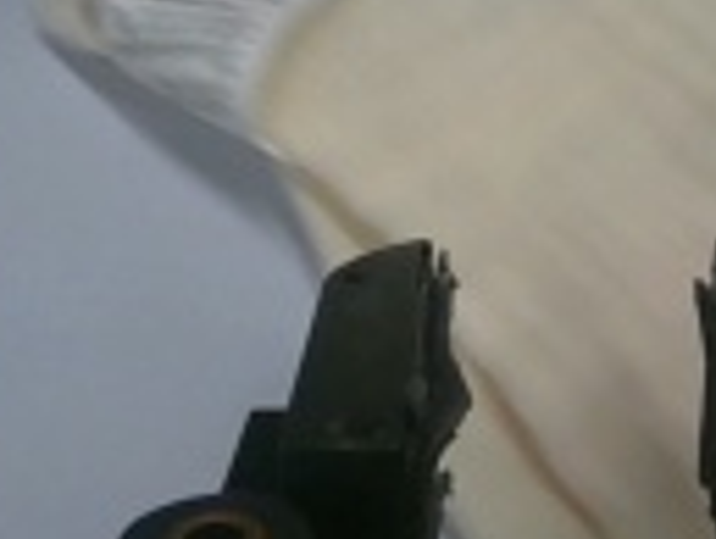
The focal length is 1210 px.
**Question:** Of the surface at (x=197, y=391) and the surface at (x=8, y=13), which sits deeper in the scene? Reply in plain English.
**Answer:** The surface at (x=8, y=13) lies farther out.

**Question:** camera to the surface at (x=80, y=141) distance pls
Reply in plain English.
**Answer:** 179 millimeters, roughly.

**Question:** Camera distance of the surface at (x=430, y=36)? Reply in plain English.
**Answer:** It's roughly 174 millimeters from the lens.

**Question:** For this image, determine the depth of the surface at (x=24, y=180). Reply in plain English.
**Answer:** 178 millimeters from the camera.

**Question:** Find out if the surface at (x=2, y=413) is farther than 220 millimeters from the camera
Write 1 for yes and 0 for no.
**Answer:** 0

